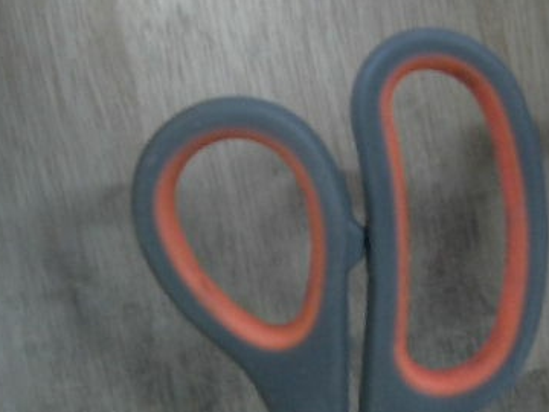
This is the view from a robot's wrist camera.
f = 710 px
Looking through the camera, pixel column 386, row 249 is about 136 mm away.
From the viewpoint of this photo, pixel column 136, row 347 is 180 mm away.
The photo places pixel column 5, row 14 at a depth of 175 mm.
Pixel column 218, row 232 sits 177 mm from the camera.
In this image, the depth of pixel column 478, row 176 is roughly 174 mm.
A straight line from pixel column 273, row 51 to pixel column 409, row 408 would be 89 mm long.
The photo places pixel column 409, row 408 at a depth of 136 mm.
